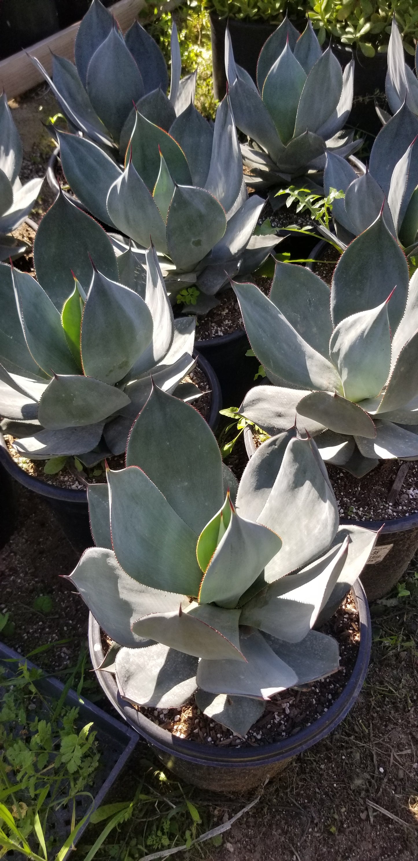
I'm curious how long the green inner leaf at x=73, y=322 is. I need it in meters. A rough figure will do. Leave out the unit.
0.10
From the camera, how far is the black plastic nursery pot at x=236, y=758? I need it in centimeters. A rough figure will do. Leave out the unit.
81
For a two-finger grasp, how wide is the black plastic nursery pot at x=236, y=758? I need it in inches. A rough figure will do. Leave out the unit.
9
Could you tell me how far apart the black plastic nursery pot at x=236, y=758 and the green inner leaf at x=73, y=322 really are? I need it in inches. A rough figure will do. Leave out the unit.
19
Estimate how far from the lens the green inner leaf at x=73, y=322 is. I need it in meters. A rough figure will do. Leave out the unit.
0.90
